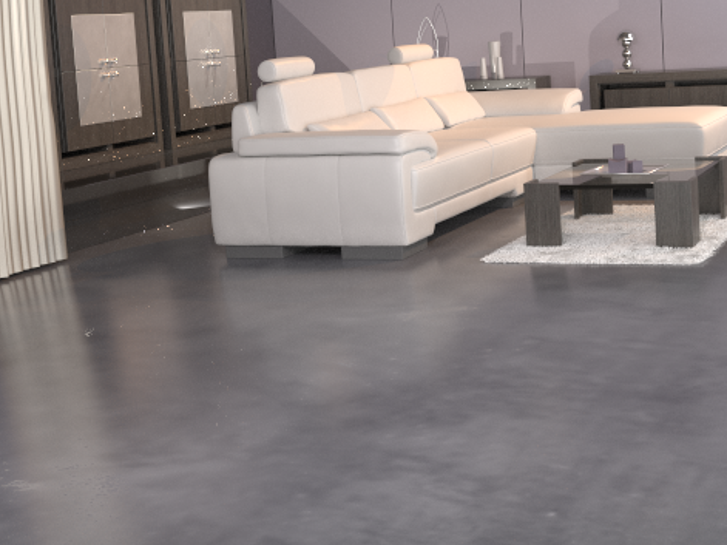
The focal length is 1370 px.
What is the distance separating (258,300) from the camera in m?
5.09

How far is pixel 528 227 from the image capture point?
5760 mm

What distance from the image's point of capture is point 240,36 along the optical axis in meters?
9.17

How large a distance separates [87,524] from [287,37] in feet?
25.9

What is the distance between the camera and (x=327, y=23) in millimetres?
10255

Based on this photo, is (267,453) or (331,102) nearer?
(267,453)

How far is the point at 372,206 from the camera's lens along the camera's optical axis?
5.70 metres

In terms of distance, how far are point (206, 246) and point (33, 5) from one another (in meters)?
1.36

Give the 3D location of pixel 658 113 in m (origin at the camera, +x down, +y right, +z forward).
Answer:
(-0.86, 1.59, 7.30)

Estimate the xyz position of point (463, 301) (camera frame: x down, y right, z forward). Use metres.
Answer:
(0.10, 0.35, 4.81)

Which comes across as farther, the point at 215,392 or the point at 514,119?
the point at 514,119

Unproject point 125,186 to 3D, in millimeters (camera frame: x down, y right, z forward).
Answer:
(-442, -1208, 6956)

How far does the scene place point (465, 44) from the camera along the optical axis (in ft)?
32.3

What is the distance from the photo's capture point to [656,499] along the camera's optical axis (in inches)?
110

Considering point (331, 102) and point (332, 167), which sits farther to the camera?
point (331, 102)

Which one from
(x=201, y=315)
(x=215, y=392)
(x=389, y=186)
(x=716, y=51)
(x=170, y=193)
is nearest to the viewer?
(x=215, y=392)

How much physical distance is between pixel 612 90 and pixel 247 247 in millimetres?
3864

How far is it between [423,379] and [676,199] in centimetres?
207

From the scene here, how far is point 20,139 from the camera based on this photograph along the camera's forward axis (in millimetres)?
5960

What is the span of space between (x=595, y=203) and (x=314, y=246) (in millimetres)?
1381

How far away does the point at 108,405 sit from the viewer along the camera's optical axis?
149 inches

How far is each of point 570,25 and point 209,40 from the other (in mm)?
2563

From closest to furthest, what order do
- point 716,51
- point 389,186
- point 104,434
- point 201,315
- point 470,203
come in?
point 104,434 → point 201,315 → point 389,186 → point 470,203 → point 716,51
